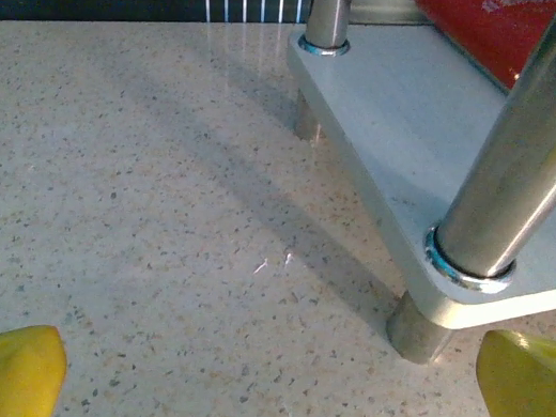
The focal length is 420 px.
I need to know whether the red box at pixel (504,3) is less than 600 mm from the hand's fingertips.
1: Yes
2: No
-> 1
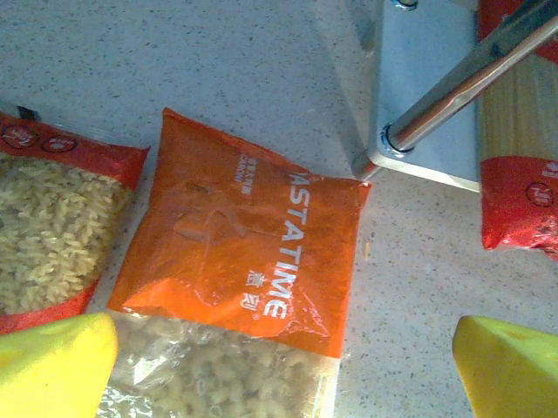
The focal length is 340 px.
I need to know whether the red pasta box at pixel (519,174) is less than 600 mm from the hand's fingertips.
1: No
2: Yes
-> 2
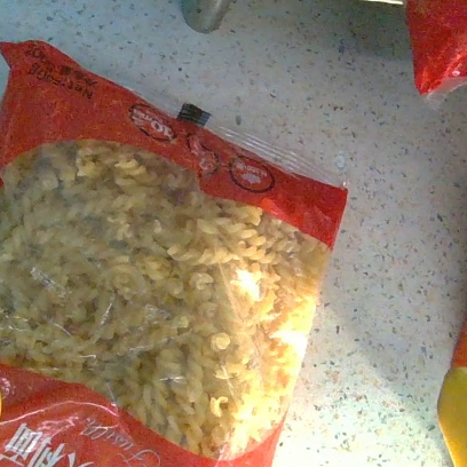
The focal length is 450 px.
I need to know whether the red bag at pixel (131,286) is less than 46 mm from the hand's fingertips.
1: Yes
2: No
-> 2
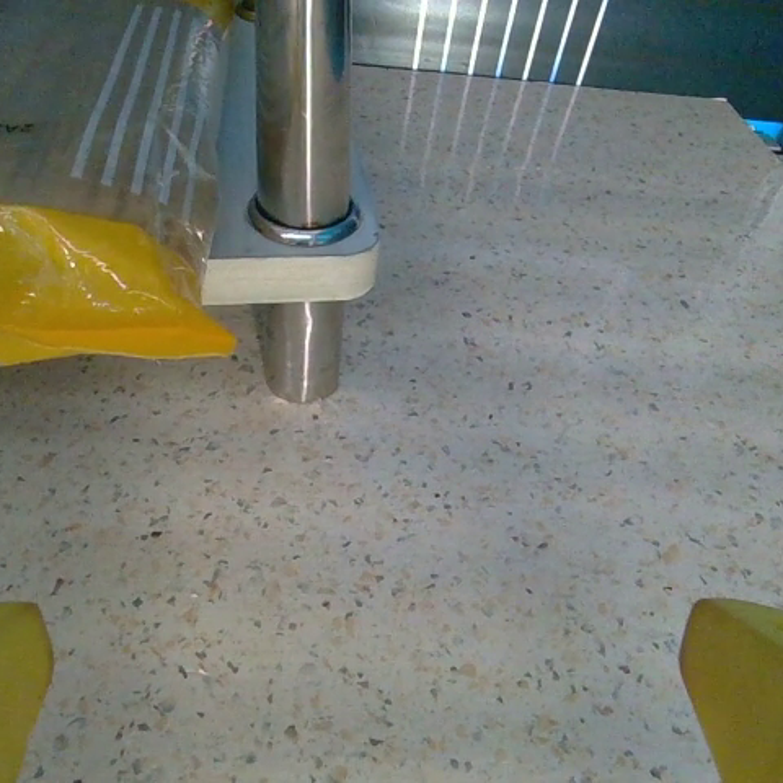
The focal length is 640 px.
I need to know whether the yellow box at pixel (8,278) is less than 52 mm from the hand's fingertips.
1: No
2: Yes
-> 1
